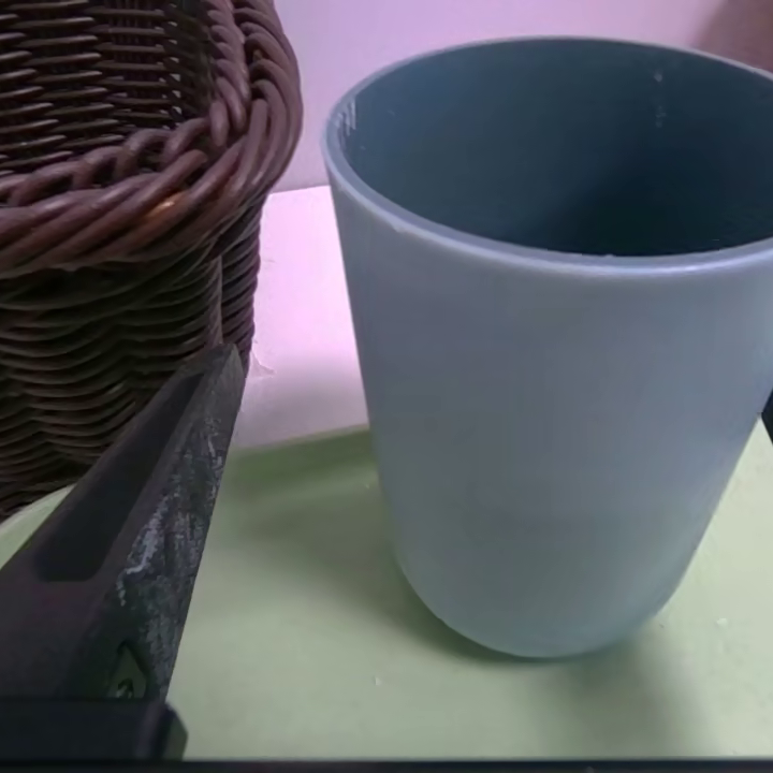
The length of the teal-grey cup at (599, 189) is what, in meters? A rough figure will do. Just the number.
0.11
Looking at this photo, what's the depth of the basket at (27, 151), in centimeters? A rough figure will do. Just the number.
25
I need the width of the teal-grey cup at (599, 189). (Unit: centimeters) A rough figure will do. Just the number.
7
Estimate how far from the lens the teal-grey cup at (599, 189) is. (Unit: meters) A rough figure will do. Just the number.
0.13
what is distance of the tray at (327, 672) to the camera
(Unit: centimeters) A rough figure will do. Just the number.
14
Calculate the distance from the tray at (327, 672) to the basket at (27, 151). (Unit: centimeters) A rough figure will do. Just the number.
22
